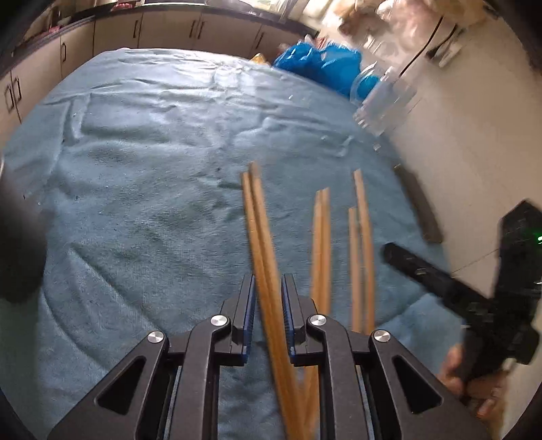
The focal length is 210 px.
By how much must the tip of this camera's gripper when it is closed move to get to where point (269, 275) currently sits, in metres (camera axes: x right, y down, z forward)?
(0.000, -0.001, 0.010)

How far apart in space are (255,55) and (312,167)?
1251 mm

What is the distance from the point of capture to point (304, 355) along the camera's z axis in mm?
63

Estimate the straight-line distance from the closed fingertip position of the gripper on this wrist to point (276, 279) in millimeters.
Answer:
11

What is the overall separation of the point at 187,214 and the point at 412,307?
25.2cm

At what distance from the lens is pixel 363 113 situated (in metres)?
0.373

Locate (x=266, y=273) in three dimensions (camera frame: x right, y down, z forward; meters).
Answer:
(-0.002, 0.032, 0.141)

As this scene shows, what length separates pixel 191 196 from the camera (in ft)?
0.490

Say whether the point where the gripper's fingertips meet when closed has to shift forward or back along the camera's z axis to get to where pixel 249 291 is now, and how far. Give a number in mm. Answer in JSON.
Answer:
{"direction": "back", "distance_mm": 29}

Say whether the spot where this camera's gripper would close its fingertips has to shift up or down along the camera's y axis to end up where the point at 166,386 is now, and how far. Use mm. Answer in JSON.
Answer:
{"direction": "down", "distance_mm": 18}

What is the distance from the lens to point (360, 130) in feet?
1.173

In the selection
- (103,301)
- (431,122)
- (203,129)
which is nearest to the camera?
(103,301)

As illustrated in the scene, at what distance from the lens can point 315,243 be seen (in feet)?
0.569

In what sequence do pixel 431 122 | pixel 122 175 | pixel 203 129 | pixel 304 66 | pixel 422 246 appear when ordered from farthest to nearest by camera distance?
pixel 304 66 → pixel 431 122 → pixel 422 246 → pixel 203 129 → pixel 122 175

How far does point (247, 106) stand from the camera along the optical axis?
0.239 m

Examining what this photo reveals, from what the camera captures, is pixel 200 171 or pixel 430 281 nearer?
pixel 430 281

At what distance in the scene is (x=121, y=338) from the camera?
85 millimetres

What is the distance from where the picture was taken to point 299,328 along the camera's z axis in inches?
2.92

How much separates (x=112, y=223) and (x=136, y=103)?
0.161m

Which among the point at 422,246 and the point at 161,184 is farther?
the point at 422,246

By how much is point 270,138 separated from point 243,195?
9.4cm

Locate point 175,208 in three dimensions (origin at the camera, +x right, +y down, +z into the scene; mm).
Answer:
(-68, -13, 139)

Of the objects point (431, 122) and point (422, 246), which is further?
point (431, 122)

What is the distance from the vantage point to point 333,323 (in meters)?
0.075

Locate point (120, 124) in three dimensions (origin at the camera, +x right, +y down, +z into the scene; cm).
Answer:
(-15.1, -10.3, 15.2)

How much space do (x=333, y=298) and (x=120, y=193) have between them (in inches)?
7.30

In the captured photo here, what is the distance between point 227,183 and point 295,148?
0.105m
